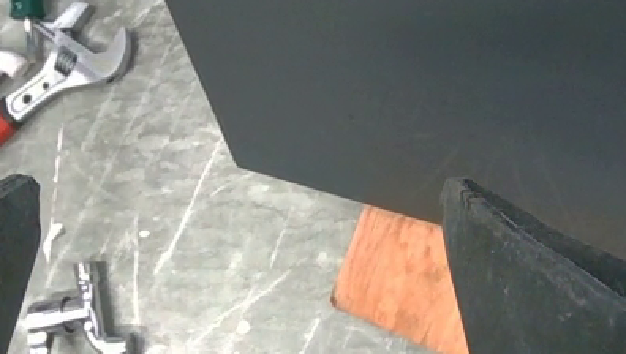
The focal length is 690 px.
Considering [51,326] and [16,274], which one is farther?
[51,326]

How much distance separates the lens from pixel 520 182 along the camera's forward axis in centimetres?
37.6

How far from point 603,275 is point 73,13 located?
53.3 cm

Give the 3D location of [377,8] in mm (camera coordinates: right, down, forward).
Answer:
(25, -68, 272)

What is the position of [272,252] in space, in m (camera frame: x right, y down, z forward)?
(-0.032, 0.055, 0.523)

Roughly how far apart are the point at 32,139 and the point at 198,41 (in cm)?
28.9

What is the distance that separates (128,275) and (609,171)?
36.5 cm

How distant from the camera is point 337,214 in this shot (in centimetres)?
51.4

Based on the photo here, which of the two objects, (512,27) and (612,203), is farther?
(612,203)

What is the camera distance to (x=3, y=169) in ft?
1.875

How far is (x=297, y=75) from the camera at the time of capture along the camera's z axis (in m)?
0.344

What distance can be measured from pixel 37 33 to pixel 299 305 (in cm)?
31.5

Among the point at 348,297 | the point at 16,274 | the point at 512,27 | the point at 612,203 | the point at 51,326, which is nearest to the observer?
the point at 16,274

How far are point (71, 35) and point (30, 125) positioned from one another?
8.5 cm

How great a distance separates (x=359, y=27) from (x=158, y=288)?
32.5 centimetres

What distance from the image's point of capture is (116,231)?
0.549 metres

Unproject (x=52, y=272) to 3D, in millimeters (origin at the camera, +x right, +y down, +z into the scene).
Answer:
(-215, 78, 560)

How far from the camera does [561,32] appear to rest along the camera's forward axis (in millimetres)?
250

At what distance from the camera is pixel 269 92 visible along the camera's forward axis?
0.373 meters

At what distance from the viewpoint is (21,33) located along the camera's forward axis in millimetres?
571

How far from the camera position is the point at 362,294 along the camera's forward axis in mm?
498

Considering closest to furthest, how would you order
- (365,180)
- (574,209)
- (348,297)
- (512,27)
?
(512,27) → (574,209) → (365,180) → (348,297)

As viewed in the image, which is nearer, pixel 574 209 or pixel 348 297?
pixel 574 209
